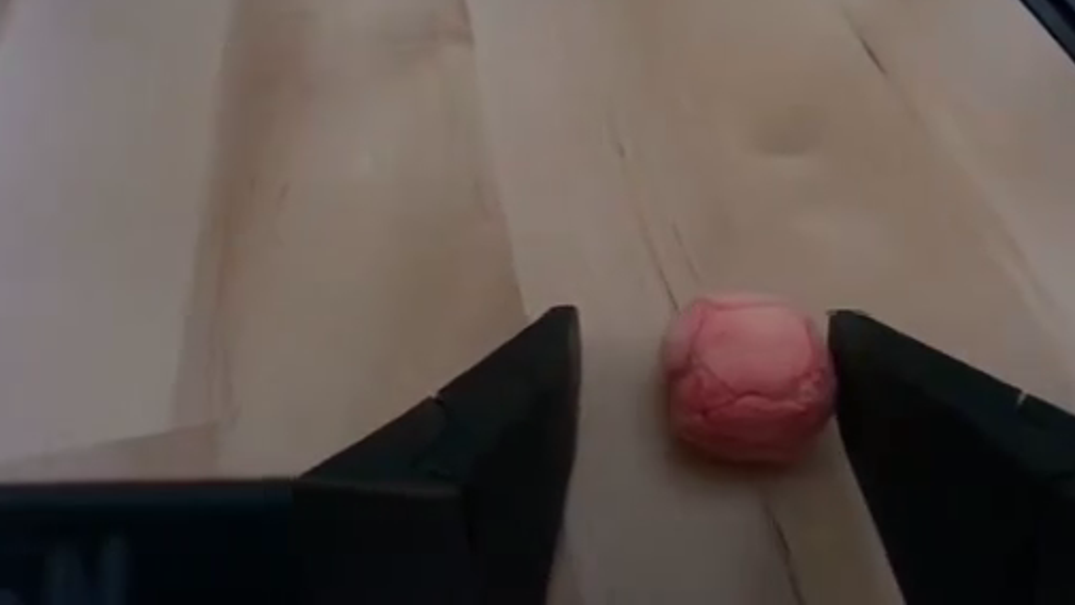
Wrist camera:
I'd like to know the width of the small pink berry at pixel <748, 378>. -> The small pink berry at pixel <748, 378>: about 25 millimeters.
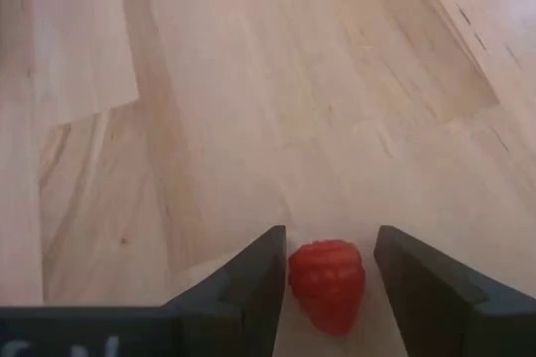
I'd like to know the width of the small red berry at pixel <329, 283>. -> The small red berry at pixel <329, 283>: about 22 millimeters.
